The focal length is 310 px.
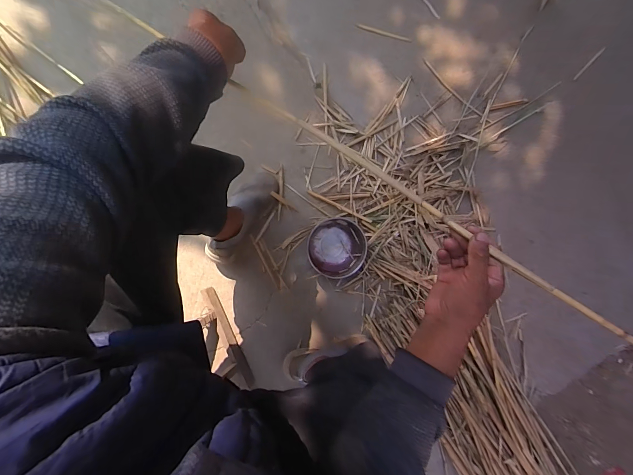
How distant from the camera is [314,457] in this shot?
0.41 m

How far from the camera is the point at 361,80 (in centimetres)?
86.5

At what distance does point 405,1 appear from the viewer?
2.767 feet

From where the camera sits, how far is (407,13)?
2.779 ft

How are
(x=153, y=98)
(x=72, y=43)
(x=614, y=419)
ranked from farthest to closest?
(x=614, y=419)
(x=72, y=43)
(x=153, y=98)

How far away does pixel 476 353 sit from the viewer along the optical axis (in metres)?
0.77

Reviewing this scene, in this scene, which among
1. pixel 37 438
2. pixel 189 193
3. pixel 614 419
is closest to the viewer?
pixel 37 438

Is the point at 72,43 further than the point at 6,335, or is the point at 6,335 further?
the point at 72,43

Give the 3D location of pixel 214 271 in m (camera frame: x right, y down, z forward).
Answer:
(-0.279, 0.093, 0.845)

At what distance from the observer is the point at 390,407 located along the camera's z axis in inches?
14.31

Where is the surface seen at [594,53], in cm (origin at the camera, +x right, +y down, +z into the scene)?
(78.9, -52.0, 87.3)

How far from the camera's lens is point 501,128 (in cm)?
86.6

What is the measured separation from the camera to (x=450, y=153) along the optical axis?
88.0cm

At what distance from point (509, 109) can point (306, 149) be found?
0.58 metres

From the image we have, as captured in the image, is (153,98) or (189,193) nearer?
(153,98)

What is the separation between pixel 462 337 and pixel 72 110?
1.477 feet

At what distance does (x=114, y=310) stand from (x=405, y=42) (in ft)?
3.06

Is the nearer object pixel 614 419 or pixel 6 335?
pixel 6 335

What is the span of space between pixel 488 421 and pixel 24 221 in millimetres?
1015

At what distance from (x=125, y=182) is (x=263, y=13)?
0.79 metres

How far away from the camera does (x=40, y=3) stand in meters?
0.77

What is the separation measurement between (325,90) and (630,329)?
117.2 centimetres

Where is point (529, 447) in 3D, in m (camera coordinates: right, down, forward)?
(0.579, 0.571, 0.838)
